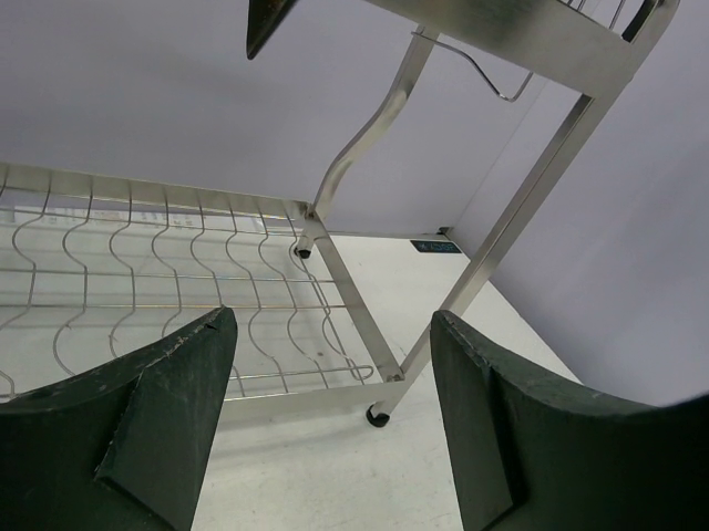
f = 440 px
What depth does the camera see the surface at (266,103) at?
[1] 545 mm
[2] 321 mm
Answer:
1
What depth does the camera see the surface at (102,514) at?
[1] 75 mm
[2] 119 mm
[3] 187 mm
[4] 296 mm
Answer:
1
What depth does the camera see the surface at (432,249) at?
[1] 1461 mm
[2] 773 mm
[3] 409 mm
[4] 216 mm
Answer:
2
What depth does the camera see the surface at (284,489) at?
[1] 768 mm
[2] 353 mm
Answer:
2
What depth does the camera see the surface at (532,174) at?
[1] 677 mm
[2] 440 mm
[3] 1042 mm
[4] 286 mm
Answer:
4
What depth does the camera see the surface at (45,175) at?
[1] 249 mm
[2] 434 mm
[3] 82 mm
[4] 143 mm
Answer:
2
